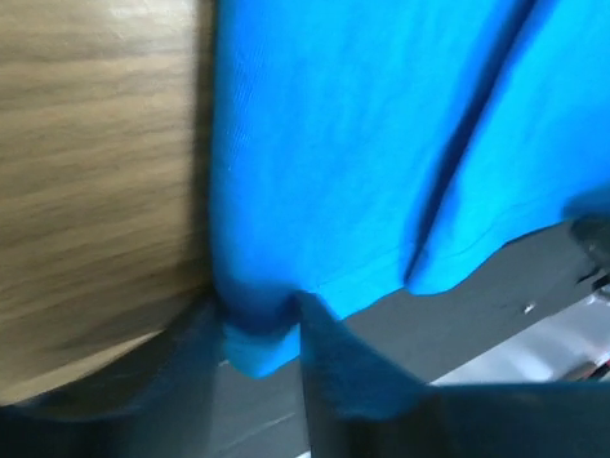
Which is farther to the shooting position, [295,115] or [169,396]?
[295,115]

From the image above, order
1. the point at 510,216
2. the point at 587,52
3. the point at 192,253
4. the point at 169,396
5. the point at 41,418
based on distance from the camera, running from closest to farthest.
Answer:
the point at 41,418 → the point at 169,396 → the point at 192,253 → the point at 587,52 → the point at 510,216

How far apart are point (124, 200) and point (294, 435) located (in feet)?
0.598

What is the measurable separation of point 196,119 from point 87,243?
0.036 m

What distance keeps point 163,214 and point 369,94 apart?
0.183ft

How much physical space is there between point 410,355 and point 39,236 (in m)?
0.218

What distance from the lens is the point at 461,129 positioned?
155mm

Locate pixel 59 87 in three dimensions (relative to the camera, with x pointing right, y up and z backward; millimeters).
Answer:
(-42, 24, -84)

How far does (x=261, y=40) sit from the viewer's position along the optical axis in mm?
94

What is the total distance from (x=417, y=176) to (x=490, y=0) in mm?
50

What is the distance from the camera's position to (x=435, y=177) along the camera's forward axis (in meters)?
0.162

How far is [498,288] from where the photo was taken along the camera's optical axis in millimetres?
288

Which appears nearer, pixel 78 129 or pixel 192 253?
pixel 78 129

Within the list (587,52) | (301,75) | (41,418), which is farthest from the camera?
(587,52)

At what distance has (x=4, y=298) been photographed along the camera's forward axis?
0.104 m

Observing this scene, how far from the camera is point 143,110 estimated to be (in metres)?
0.096

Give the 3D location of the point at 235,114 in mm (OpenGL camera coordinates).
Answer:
(-14, 23, -102)

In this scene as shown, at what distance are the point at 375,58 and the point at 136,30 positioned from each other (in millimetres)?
53

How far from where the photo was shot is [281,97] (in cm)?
10.4

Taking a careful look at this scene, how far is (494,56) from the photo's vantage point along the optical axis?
142 mm

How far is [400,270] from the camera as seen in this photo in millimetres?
184

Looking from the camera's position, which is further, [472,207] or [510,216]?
[510,216]

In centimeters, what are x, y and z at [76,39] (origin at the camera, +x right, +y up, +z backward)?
(-3.7, 3.1, -8.1)
